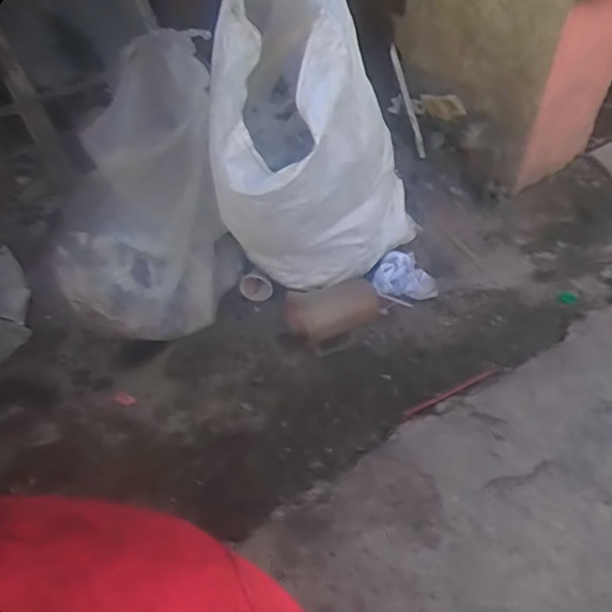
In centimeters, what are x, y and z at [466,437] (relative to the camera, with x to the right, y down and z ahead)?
(30.4, 24.9, 107.2)

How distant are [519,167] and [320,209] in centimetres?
100.4

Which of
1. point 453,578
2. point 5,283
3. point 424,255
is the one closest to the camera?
point 453,578

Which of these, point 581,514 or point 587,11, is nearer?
point 581,514

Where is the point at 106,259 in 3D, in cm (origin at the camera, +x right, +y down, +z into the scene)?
(-44.2, -10.2, 125.4)

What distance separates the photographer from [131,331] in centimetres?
130.7

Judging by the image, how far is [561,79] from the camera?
1617mm

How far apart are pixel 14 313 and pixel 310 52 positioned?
37.10 inches

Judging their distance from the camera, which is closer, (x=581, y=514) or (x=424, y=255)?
(x=581, y=514)

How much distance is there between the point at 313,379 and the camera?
1.28 meters

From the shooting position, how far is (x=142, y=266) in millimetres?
1242

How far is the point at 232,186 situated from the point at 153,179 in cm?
38.8

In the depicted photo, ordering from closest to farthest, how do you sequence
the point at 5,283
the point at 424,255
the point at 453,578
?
1. the point at 453,578
2. the point at 5,283
3. the point at 424,255

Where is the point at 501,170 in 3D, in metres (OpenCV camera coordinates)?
(0.612, -0.426, 1.775)

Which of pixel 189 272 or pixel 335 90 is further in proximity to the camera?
pixel 189 272

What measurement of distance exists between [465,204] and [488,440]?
98.0 cm

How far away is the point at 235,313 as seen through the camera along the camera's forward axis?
141.5 centimetres

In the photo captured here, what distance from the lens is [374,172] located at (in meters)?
1.14

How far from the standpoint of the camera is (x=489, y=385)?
3.992ft

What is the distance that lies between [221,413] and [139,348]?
0.933ft

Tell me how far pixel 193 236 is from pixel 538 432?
2.879ft

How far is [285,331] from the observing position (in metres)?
1.36

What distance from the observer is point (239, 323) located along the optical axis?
1418 mm
